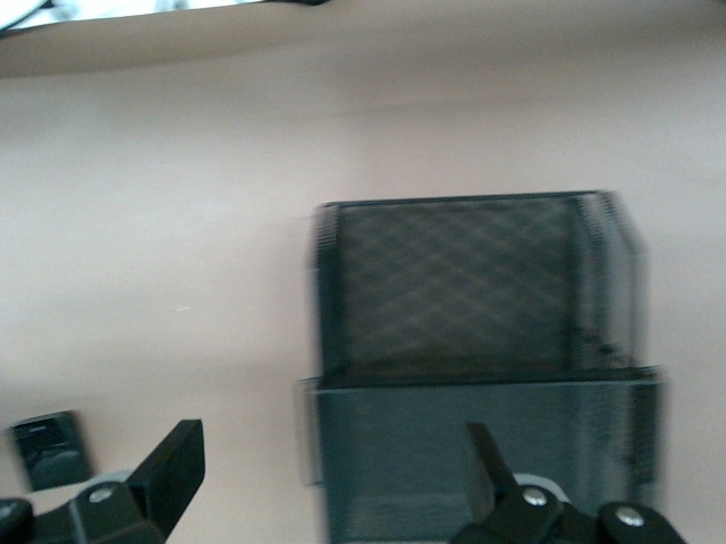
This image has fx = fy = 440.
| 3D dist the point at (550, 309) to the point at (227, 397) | 353 millimeters |
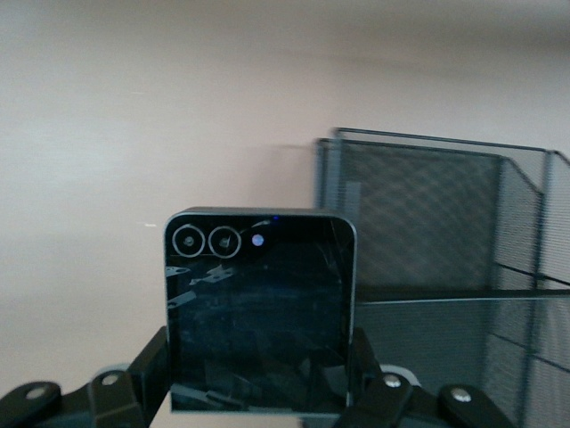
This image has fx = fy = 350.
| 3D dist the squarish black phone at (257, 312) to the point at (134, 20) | 343 millimeters |
